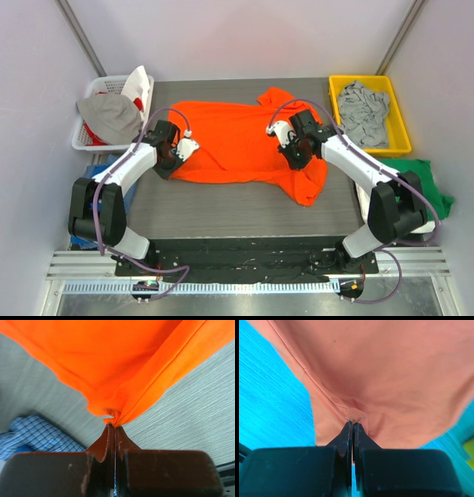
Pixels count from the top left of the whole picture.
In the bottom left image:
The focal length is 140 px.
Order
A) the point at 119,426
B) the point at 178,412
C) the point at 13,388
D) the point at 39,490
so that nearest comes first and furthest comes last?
the point at 39,490 → the point at 119,426 → the point at 178,412 → the point at 13,388

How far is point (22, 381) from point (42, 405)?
0.042 metres

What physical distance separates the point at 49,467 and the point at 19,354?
18.9 centimetres

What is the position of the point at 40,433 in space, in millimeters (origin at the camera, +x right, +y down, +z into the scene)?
(-112, 36, 209)

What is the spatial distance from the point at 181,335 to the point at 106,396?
0.099 meters

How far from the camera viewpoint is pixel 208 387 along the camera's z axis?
0.517 ft

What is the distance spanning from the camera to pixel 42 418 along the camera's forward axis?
231 mm

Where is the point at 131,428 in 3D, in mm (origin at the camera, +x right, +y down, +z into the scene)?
(20, 28, 215)

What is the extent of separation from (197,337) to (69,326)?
12.0 centimetres

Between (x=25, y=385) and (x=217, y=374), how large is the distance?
9.32 inches

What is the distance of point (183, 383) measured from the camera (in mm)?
160

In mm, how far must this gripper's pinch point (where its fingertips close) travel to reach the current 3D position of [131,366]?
68

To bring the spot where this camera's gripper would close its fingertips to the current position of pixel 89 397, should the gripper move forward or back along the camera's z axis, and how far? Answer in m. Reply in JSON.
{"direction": "forward", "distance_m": 0.039}

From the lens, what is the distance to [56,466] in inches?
1.24

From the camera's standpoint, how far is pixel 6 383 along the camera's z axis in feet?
0.658

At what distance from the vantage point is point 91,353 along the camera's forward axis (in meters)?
0.157

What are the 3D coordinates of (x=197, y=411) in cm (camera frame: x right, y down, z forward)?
(10.0, 0.3, 17.9)

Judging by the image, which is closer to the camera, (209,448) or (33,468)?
(33,468)

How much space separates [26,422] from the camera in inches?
8.09

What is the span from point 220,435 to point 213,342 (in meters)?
0.131

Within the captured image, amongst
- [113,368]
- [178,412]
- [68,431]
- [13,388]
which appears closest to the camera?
[113,368]

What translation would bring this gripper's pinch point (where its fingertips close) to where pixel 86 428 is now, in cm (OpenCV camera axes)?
(-4.7, 1.1, 8.1)

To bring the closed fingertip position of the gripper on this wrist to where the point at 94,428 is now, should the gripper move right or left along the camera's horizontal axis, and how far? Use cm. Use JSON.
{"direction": "left", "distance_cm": 3.3}

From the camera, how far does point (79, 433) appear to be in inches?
9.54

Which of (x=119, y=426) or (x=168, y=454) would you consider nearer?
(x=168, y=454)

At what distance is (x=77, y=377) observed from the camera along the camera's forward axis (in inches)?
6.93

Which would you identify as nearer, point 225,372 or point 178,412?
point 225,372
